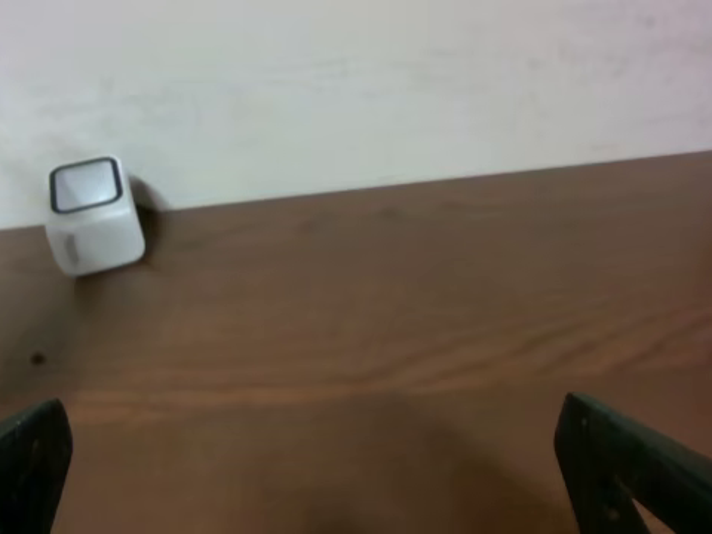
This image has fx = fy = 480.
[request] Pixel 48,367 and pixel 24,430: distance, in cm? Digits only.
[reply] 35.5
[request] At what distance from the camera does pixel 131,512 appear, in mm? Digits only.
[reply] 260
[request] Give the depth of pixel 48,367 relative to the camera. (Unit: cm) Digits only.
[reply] 36.6
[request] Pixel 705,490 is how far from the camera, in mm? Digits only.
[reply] 65
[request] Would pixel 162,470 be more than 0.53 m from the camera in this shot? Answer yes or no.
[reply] no
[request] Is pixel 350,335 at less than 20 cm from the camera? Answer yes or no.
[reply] no
